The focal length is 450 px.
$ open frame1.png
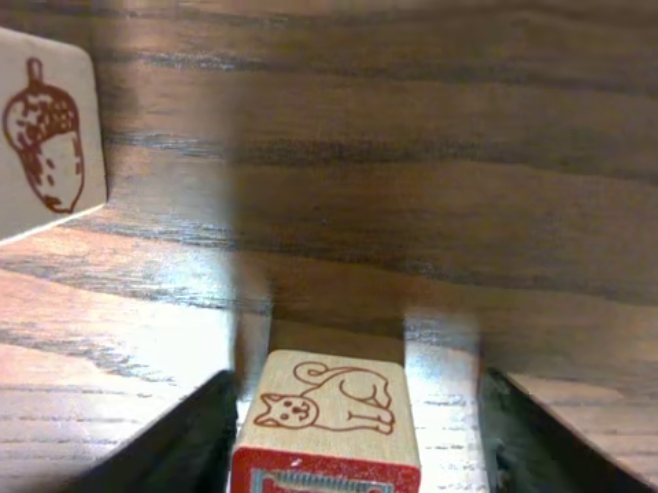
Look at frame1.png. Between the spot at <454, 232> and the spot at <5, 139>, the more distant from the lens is the spot at <454, 232>.
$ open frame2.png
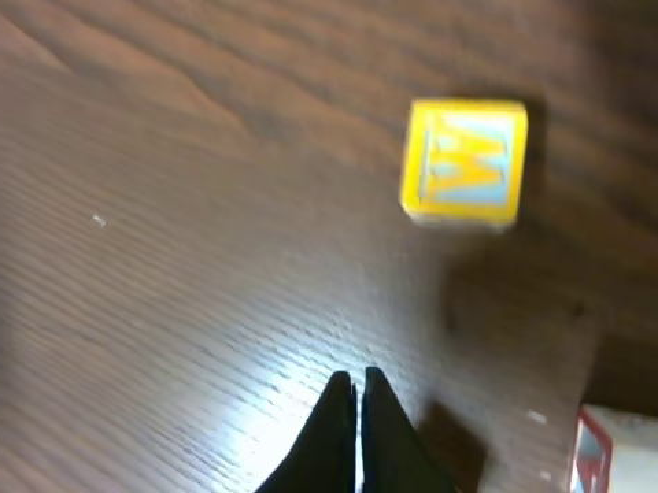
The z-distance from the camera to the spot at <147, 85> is eighteen centimetres.
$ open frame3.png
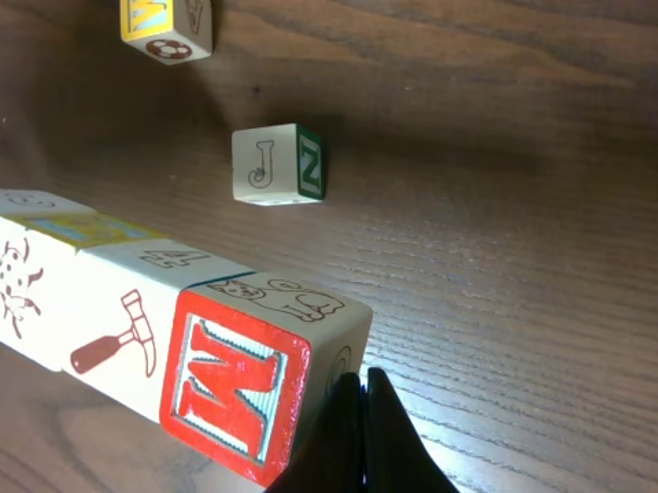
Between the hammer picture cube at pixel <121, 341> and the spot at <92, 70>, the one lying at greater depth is the spot at <92, 70>.
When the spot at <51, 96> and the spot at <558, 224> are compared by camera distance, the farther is the spot at <51, 96>.
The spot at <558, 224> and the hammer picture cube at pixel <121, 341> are sixteen centimetres apart.
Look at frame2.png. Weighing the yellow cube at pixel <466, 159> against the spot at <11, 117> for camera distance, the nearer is the yellow cube at pixel <466, 159>.
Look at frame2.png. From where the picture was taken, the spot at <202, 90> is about seventeen centimetres away.
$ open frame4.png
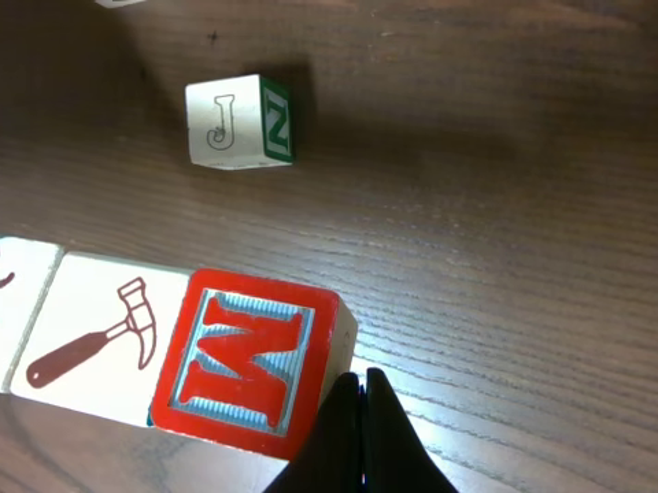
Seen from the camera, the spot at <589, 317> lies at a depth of sixteen centimetres.
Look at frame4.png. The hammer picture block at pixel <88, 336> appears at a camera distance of nine centimetres.
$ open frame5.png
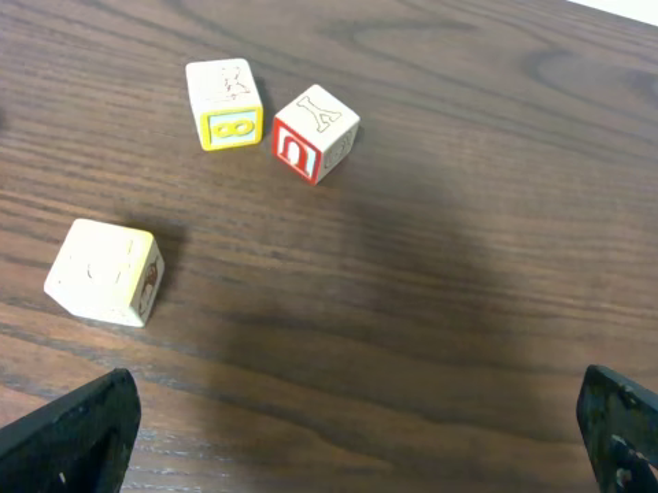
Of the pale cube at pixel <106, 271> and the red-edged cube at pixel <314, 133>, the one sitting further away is the red-edged cube.
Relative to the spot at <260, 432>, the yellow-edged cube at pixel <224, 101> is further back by three centimetres.
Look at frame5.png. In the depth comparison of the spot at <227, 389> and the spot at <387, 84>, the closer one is the spot at <227, 389>.
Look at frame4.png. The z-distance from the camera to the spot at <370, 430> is seven centimetres.
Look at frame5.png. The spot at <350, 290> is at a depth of twenty-one centimetres.
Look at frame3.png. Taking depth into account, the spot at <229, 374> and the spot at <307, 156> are twelve centimetres apart.
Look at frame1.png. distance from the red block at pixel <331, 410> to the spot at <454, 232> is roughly four centimetres
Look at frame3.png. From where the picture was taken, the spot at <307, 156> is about nineteen centimetres away.
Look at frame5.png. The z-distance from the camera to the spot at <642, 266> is twenty-five centimetres.
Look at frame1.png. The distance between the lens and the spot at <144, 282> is nine centimetres.
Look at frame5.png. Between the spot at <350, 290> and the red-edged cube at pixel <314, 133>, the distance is eight centimetres.
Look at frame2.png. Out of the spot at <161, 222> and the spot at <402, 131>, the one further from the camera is the spot at <161, 222>.
